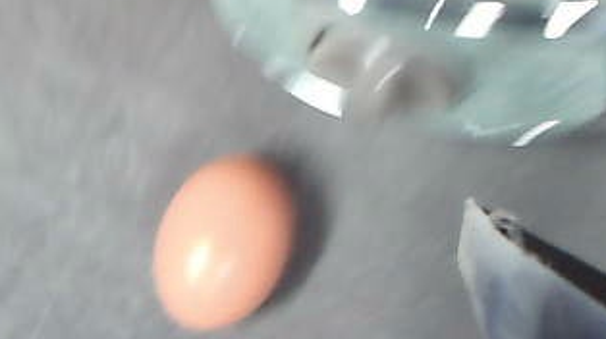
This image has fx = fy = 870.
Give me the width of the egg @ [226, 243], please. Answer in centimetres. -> around 4.6 cm
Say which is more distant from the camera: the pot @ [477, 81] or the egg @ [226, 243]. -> the egg
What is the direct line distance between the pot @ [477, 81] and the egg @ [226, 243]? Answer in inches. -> around 3.7 in
